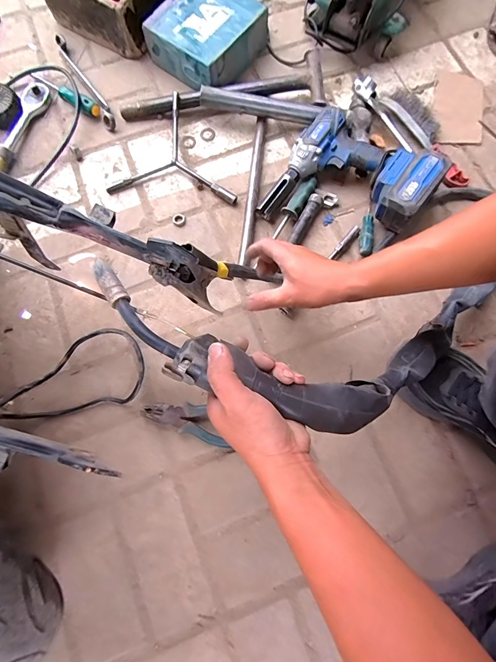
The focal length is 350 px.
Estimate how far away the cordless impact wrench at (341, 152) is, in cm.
58.1
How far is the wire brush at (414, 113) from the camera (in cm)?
65.1
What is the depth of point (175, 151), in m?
0.612
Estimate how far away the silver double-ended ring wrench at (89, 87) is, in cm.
68.2
